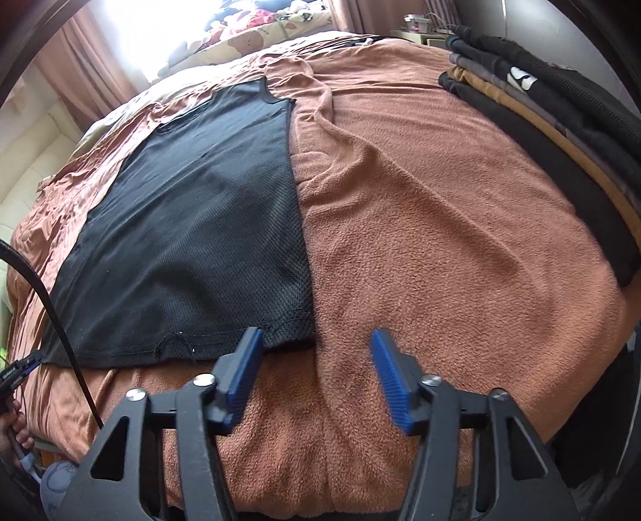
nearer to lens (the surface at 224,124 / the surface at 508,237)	The surface at 508,237
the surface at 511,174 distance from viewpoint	180 millimetres
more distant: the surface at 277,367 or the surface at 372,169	The surface at 372,169
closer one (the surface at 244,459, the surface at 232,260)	The surface at 244,459
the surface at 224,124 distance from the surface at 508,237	462 millimetres
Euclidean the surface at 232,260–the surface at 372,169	144 millimetres
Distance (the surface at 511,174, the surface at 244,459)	329 millimetres
